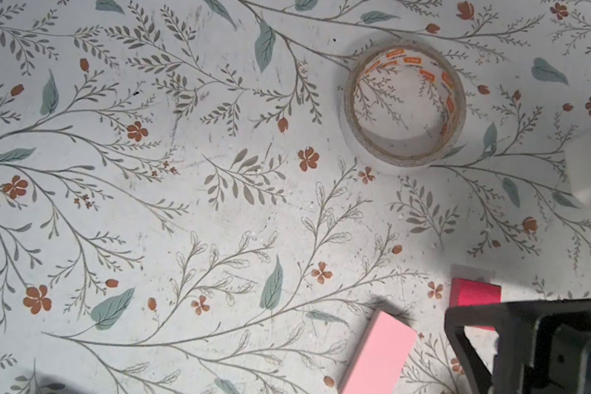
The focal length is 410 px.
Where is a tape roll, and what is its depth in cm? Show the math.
Position in the image: (405, 103)
Endpoints: (340, 122), (463, 88)
Span in the image = sqrt((463 - 340)**2 + (122 - 88)**2) = 128 px
Physical span ~ 9.3 cm
Depth = focal length * physical span / span in the image = 410 * 9.3 / 128 = 29.8 cm
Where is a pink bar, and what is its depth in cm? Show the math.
Position in the image: (368, 382)
Endpoints: (355, 354), (399, 376)
Span in the image = sqrt((399 - 355)**2 + (376 - 354)**2) = 49 px
Physical span ~ 3.2 cm
Depth = focal length * physical span / span in the image = 410 * 3.2 / 49 = 26.8 cm
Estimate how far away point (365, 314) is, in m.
0.290
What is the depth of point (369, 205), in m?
0.303
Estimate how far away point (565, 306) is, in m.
0.167
